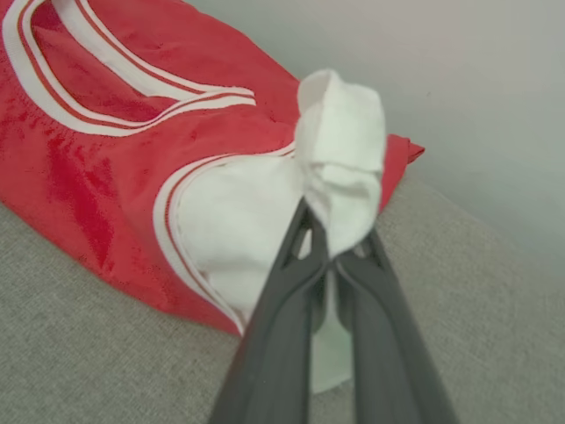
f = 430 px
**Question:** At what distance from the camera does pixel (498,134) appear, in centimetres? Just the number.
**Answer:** 39.8

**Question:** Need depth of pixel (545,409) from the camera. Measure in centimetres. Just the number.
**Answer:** 24.0

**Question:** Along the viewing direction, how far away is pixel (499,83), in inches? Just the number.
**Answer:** 14.4

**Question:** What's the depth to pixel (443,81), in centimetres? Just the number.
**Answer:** 39.5

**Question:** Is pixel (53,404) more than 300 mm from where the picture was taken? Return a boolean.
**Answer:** False

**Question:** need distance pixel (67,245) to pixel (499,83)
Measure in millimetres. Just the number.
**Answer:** 364

